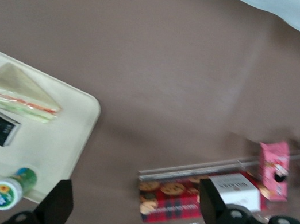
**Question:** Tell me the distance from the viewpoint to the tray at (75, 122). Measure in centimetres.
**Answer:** 48.9

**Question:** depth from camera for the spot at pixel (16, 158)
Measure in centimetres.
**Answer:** 49.0

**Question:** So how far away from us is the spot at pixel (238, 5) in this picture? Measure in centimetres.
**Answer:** 48.7

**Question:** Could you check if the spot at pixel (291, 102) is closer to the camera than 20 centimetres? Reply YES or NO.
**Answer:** NO

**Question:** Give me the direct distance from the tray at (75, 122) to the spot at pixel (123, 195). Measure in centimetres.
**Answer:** 19.7

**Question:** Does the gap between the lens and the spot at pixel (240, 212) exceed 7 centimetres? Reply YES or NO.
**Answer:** YES

